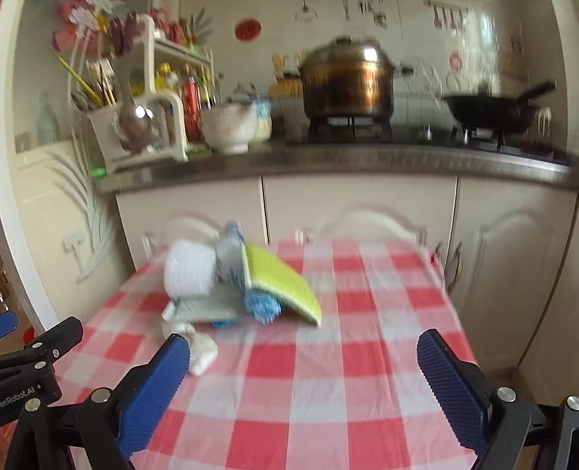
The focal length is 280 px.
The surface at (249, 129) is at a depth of 57.0 centimeters.
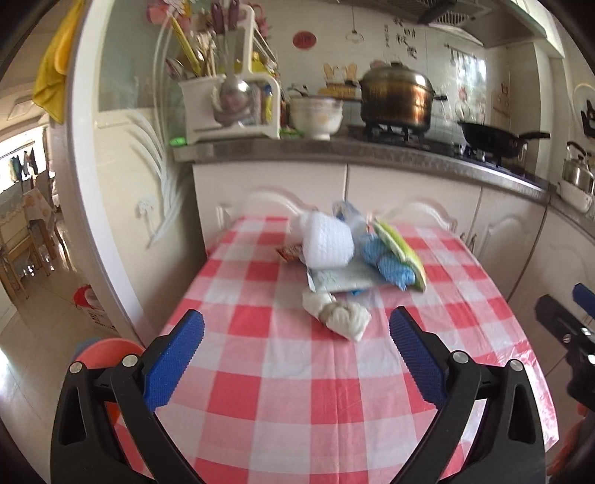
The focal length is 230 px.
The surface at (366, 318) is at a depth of 28.6 centimeters.
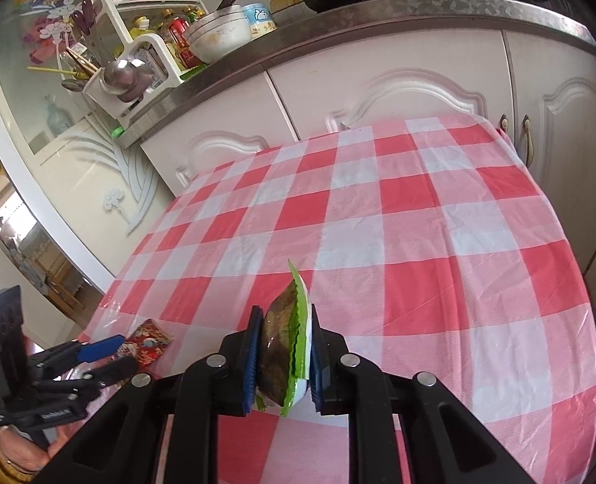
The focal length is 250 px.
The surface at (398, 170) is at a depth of 25.0 centimeters.
